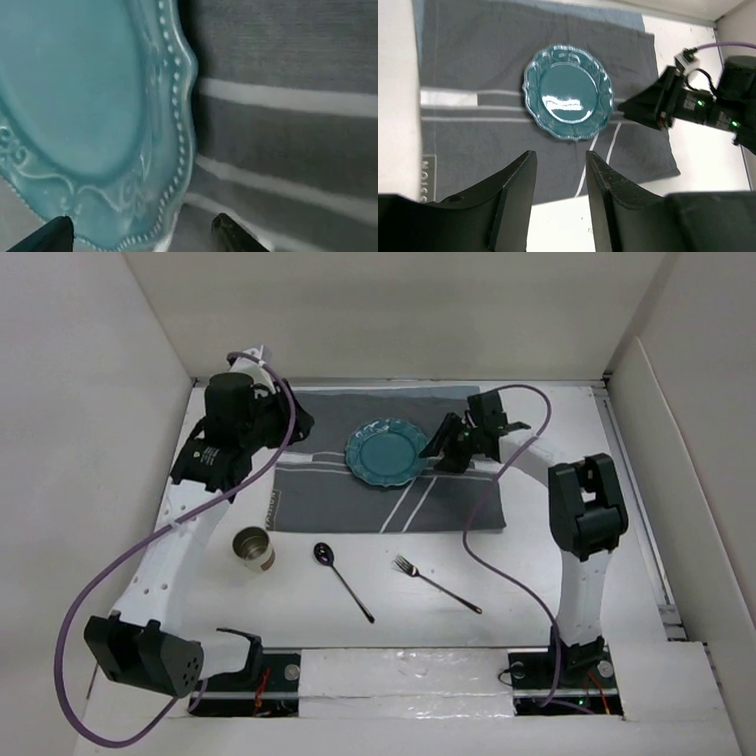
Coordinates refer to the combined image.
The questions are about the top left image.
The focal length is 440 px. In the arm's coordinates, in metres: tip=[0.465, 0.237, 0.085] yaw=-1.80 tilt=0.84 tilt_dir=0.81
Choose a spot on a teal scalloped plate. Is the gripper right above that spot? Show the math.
Teal scalloped plate: at (56, 63)
Spot straight below the gripper: (187, 195)
Offset right in the image ≈ -0.089 m
Offset up in the image ≈ 0.031 m
Image right, in the arm's axes = (cos(yaw), sin(yaw)) = (cos(-1.80), sin(-1.80)) = (-0.227, -0.974)
Image up, in the arm's axes = (-sin(yaw), cos(yaw)) = (0.974, -0.227)
Move = offset right * image right + offset up * image up = -0.089 * (-0.227, -0.974) + 0.031 * (0.974, -0.227) = (0.050, 0.080) m
Goal = tip + move = (0.465, 0.237) + (0.050, 0.080) = (0.515, 0.317) m
Length of the move = sqrt(0.050^2 + 0.080^2) = 0.094 m
Lined up (within 0.02 m)? 0.094 >= 0.02, so no
